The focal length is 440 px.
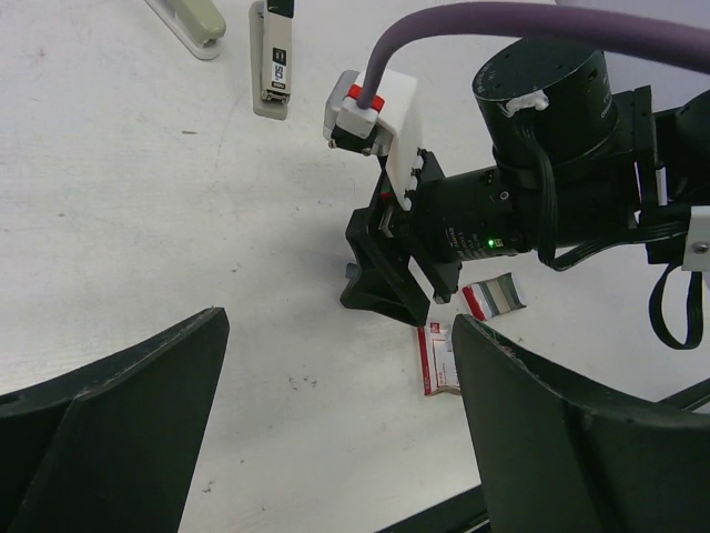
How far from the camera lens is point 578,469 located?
2.57 inches

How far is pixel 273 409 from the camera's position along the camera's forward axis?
31.6 cm

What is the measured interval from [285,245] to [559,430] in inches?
12.50

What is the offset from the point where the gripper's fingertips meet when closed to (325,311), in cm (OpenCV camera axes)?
(-1.8, 1.6, 21.5)

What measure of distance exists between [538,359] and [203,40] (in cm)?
41.6

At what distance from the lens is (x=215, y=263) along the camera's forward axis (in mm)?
340

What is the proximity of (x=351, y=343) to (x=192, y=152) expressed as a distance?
0.687 ft

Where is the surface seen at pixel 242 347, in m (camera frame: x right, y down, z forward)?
(-0.082, 0.056, 0.324)

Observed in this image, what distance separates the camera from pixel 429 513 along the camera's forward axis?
0.336 meters

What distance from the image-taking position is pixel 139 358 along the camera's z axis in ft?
0.323

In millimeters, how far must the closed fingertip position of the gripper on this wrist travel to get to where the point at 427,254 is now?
136

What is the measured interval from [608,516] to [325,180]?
381 mm

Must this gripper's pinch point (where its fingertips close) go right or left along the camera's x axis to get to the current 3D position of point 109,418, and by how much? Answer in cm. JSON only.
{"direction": "left", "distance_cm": 4.0}

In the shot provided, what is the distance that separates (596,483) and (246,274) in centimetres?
31.1

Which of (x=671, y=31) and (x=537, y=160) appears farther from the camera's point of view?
(x=537, y=160)

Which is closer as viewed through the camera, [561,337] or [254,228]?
[254,228]

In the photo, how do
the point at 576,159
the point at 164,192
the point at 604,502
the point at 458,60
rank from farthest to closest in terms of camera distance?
1. the point at 458,60
2. the point at 164,192
3. the point at 576,159
4. the point at 604,502

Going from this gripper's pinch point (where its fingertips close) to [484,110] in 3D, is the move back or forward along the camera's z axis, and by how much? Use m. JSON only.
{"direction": "forward", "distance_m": 0.051}

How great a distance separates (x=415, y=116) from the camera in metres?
0.250

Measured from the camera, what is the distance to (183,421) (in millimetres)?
115

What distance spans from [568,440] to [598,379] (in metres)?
0.475

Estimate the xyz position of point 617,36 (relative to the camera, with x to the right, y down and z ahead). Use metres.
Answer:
(0.062, -0.055, 0.100)

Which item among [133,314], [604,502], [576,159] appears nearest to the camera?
[604,502]

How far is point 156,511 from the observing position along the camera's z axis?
0.100 metres

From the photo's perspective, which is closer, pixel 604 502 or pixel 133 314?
pixel 604 502

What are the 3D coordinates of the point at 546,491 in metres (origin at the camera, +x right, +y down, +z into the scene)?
(0.034, 0.039, 0.077)

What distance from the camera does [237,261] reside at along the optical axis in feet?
1.143
